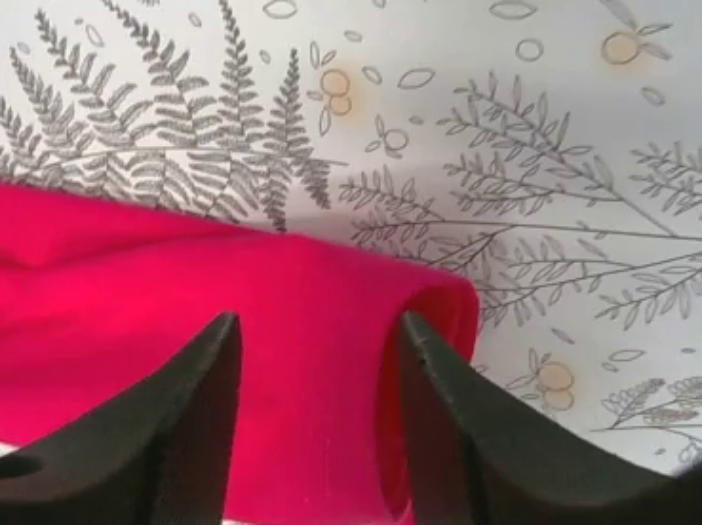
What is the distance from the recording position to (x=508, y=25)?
193 mm

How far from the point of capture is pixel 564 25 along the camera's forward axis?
18.9 cm

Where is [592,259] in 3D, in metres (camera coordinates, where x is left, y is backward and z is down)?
(-0.067, -0.209, -0.001)

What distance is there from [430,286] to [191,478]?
0.109 m

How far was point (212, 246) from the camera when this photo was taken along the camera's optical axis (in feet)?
0.766

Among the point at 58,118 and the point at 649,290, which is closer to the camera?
the point at 649,290

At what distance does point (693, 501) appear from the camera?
37mm

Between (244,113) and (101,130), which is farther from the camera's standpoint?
(101,130)

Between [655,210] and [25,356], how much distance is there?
212 millimetres

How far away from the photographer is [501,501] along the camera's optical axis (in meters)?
0.066

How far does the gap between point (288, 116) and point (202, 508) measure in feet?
0.478

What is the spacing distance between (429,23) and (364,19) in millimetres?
19

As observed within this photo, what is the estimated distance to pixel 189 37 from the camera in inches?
8.97

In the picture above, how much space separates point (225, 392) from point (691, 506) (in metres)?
0.095

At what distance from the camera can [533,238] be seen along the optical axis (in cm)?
21.3

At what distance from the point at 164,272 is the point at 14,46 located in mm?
99

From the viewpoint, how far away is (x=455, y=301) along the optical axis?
0.198m

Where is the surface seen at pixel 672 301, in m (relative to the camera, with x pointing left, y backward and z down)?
(-0.087, -0.206, 0.010)

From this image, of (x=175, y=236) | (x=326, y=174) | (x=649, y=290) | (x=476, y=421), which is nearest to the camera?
(x=476, y=421)

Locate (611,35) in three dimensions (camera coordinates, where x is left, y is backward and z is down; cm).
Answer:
(-6.5, -18.5, -5.7)

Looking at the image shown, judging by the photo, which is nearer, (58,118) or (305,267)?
(305,267)

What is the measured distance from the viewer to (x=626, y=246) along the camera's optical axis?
0.671 ft

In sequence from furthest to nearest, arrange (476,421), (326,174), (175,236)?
(175,236) > (326,174) > (476,421)
